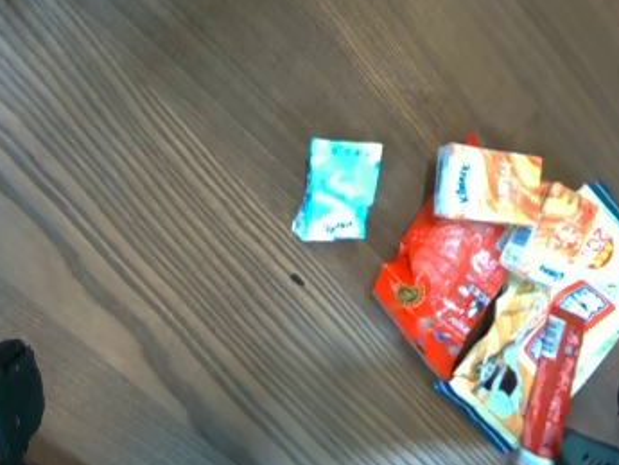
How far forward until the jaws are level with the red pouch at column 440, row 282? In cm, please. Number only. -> 28.0
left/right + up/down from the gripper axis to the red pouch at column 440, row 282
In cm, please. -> 8.1 right, 19.6 down
